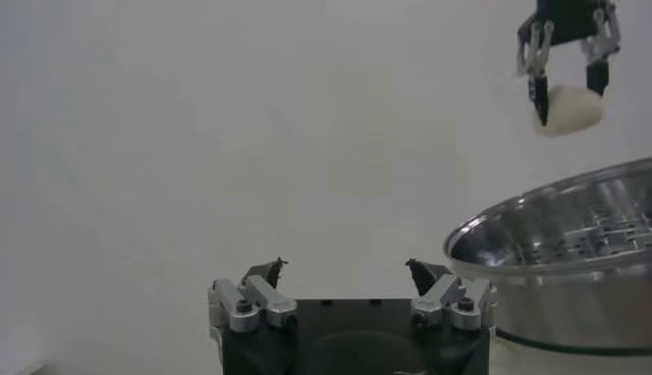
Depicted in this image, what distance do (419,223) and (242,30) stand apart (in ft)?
1.589

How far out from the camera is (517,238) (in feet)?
1.484

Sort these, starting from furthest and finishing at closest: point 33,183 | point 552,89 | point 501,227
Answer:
1. point 33,183
2. point 501,227
3. point 552,89

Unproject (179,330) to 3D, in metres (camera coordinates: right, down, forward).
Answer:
(-0.266, 0.254, 0.597)

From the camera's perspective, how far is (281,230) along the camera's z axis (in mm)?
616

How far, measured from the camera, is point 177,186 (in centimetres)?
59.3

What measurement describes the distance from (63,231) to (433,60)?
73.3cm

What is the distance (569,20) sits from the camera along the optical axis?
345mm

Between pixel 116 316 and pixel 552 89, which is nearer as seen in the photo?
pixel 552 89

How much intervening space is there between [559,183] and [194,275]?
1.954 ft

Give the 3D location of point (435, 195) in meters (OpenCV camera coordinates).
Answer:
(0.207, 0.012, 0.642)

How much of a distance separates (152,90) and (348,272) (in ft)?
1.583

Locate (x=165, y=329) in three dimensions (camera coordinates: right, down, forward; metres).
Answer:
(-0.290, 0.251, 0.595)

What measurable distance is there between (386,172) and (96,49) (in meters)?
0.557

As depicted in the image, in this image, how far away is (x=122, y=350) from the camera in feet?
1.922

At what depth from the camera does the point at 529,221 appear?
454 millimetres

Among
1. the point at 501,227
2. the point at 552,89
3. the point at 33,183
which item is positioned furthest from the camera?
the point at 33,183

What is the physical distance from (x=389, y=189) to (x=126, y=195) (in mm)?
472

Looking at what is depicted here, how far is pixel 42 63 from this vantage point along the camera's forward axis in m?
0.563

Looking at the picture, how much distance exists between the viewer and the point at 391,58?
63.1 cm

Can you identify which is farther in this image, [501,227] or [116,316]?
[116,316]

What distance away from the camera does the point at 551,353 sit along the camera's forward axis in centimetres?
28.1

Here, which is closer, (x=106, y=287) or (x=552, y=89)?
(x=552, y=89)
